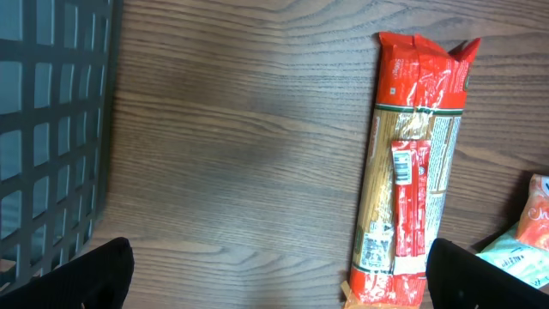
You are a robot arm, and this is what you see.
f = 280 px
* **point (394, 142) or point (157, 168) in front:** point (394, 142)
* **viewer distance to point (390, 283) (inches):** 12.1
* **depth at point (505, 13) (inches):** 10.3
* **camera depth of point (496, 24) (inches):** 10.4
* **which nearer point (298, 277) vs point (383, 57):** point (383, 57)
